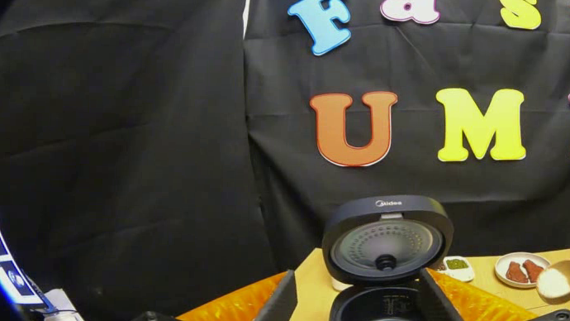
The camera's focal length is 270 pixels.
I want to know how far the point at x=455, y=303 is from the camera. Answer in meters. 0.09 meters
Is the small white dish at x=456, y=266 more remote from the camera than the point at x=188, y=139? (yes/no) No
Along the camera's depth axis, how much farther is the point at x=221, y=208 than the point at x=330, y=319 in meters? 0.56 meters
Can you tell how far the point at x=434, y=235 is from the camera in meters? 0.36 meters
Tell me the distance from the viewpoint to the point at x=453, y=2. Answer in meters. 0.65 meters
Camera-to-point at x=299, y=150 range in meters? 0.99 meters
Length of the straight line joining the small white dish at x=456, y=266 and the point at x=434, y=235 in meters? 0.41 meters
